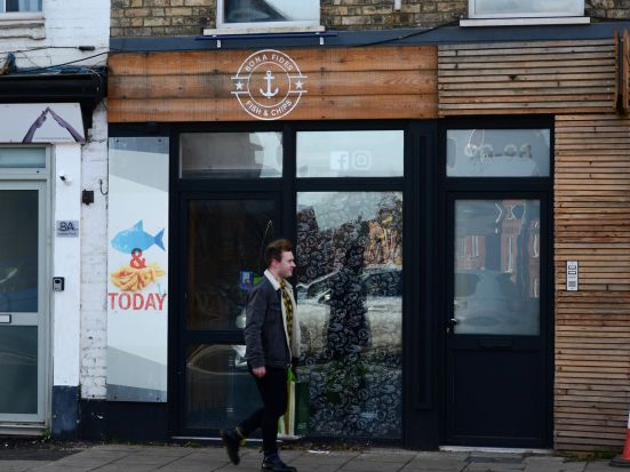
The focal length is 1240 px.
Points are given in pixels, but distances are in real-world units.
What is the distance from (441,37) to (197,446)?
4.40 m

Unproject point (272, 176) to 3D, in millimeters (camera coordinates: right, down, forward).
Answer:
(-395, -556, 11548)

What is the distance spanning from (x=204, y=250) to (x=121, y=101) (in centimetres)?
161

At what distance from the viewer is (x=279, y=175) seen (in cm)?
1152

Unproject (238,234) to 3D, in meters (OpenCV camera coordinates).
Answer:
(-0.72, -0.01, 11.66)

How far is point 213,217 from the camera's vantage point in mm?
11705

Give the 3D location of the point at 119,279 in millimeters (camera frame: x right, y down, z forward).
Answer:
(-1843, 410, 11653)

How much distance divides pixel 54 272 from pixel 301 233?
7.93 feet

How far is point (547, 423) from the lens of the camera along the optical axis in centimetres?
1095

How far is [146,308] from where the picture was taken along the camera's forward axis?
11.6 metres

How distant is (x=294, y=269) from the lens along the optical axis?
1090 cm

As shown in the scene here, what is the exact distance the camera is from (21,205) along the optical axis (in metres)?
12.1

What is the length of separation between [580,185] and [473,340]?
66.0 inches

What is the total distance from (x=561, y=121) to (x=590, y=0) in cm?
110

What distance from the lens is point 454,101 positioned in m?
11.0

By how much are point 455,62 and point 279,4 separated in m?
1.84

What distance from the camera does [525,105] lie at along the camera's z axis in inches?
428

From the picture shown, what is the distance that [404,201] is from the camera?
11225 mm
